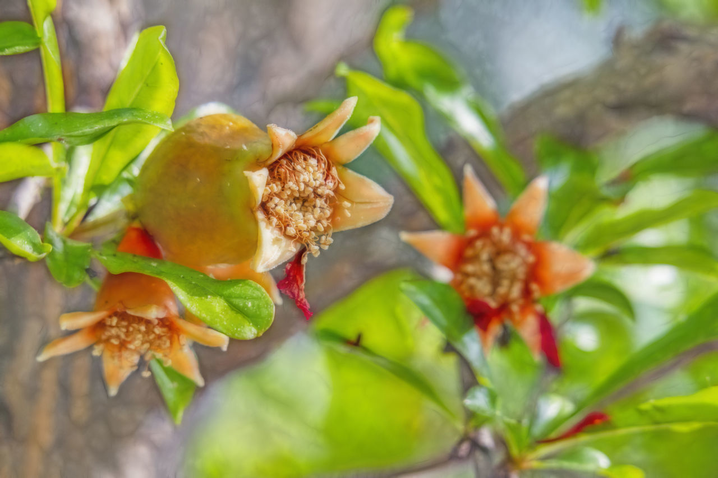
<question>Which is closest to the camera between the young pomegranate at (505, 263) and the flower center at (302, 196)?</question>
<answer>the flower center</answer>
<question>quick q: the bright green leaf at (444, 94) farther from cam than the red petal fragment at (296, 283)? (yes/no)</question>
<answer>yes</answer>
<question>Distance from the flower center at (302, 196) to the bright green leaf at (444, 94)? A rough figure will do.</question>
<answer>~8 cm</answer>
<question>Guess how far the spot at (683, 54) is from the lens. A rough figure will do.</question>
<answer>~21 cm</answer>
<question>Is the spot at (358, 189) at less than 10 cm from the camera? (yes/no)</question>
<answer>no</answer>
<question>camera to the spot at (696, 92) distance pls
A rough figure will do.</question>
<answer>~22 cm</answer>
